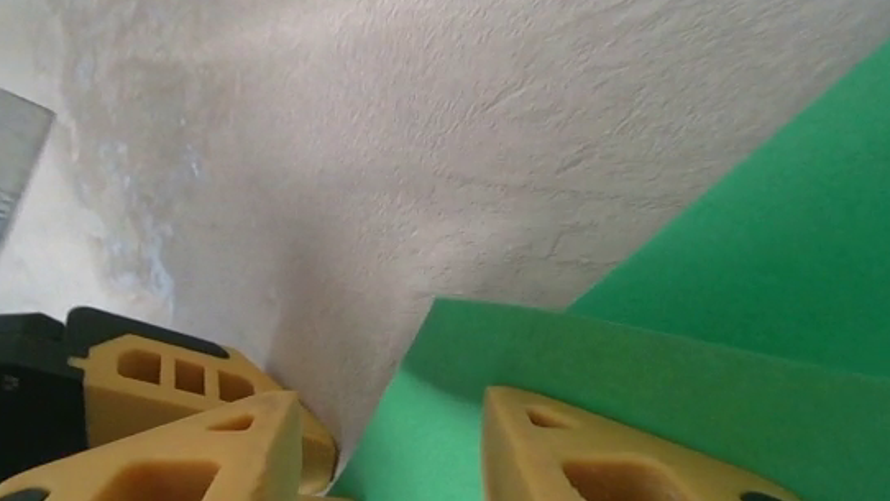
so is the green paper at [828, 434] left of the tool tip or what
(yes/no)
no
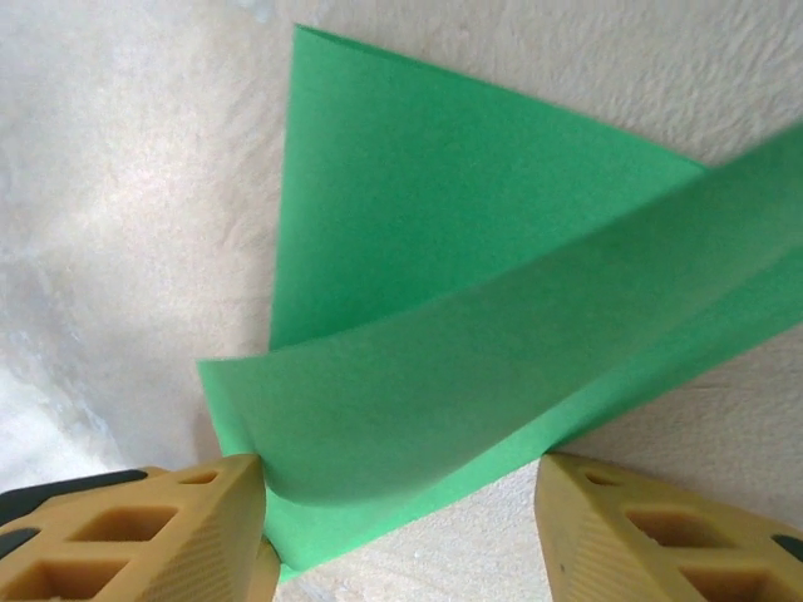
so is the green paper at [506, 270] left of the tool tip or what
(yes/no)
no
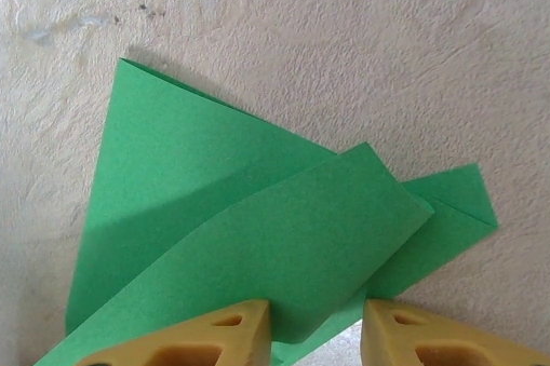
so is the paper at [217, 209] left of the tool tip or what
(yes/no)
yes
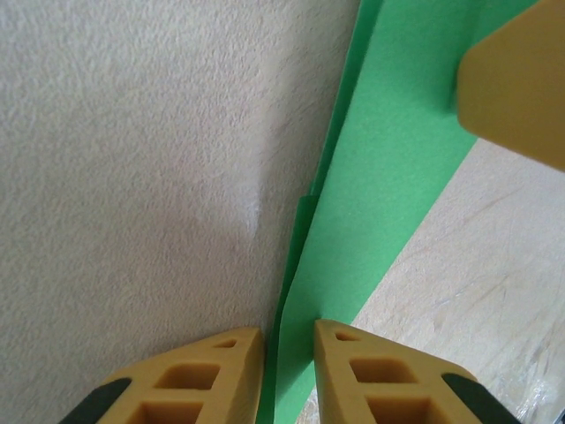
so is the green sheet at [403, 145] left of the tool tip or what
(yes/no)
no
